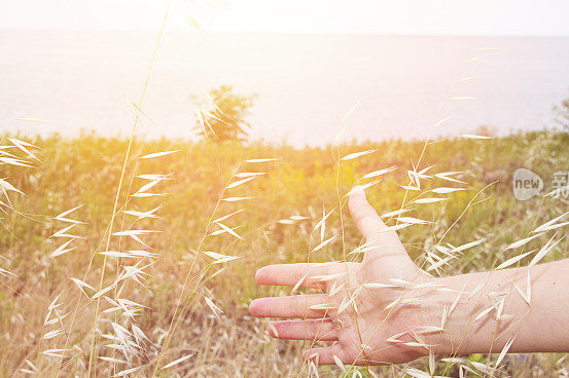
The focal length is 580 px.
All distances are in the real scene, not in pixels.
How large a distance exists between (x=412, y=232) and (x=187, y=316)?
167cm

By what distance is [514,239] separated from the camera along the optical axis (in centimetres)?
357

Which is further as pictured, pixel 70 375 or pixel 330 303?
pixel 70 375

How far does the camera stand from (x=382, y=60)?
61.8 meters

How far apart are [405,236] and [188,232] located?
1478 millimetres

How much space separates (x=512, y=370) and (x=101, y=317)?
1.89 meters

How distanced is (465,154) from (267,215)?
300cm

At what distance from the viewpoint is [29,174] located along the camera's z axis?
4.89 metres

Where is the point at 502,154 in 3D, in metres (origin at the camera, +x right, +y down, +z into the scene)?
(2.59, -0.41, 6.76)

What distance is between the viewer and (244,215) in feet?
14.2

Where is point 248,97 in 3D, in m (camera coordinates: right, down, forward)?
(-0.28, -0.73, 4.65)

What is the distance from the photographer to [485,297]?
1.55 metres

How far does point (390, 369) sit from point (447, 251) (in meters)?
1.43

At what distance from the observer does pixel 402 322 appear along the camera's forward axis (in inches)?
68.0

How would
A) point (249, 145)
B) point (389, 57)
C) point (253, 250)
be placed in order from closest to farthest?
point (253, 250)
point (249, 145)
point (389, 57)

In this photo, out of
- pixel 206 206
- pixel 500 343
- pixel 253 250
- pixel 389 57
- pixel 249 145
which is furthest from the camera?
pixel 389 57

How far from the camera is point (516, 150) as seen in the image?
695 cm

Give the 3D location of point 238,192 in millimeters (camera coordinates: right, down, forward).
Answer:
(-379, 29, 4868)

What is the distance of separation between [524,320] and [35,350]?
2.11 meters

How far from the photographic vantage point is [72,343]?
2694mm

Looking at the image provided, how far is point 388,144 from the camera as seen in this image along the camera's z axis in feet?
21.5

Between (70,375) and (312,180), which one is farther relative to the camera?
(312,180)

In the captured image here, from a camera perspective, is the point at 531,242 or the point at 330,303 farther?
the point at 531,242
